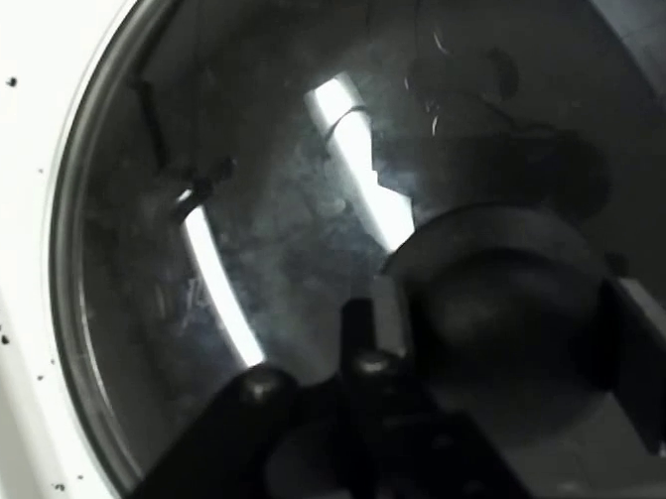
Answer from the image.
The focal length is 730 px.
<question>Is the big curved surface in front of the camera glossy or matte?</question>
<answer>It is glossy, as it shows bright streaks of reflected light.</answer>
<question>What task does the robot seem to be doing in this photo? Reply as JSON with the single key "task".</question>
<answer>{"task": "reaching toward a glossy dark round panel, possibly to touch or open it"}</answer>
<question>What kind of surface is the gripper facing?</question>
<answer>It is facing a shiny dark surface with a curved rim, bordered by a white area with dark specks.</answer>
<question>What is the depth value of the spot located at (509, 276)? Roughly is fine.</question>
<answer>about 16 cm</answer>
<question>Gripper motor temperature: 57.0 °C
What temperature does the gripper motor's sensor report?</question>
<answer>The gripper motor's temperature is 57.0 °C.</answer>
